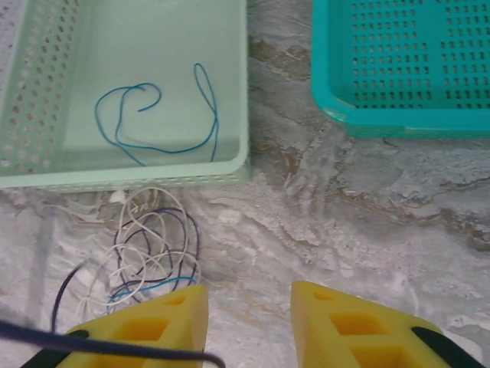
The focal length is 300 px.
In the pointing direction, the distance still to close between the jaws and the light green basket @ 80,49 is thirty-eight centimetres.
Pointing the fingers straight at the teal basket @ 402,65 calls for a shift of seventeen centimetres to the right and five centimetres up.
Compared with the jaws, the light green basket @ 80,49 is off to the left.
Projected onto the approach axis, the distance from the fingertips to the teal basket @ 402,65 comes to twenty-eight centimetres.
